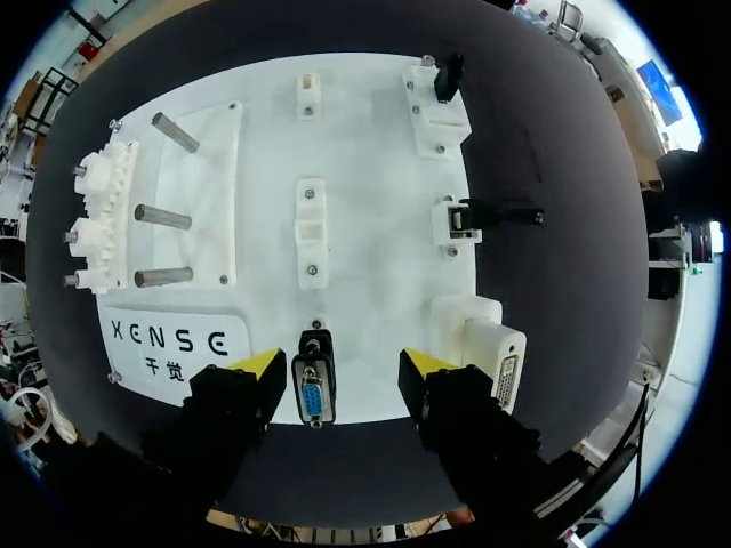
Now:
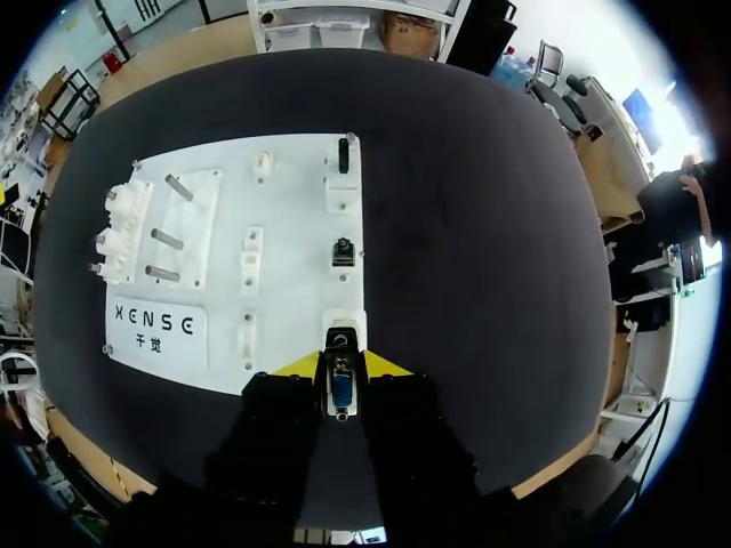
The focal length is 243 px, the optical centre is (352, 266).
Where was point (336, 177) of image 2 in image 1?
[434, 107]
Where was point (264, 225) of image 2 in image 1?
[323, 177]
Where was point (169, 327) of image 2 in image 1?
[190, 347]
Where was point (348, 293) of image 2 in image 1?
[461, 275]
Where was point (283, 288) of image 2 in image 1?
[369, 271]
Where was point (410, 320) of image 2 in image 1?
[516, 298]
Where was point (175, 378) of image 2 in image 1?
hidden
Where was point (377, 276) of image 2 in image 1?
[485, 246]
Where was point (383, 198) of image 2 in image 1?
[478, 141]
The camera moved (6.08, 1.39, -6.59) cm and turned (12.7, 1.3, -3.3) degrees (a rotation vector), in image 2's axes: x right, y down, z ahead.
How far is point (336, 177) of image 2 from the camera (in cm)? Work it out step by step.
Same point in image 1: (434, 107)
Lens distortion: too large to triangulate
Depth ≈ 19.1 cm
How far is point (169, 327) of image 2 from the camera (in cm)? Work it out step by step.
Same point in image 1: (190, 347)
Lens distortion: too large to triangulate
Depth ≈ 17.3 cm
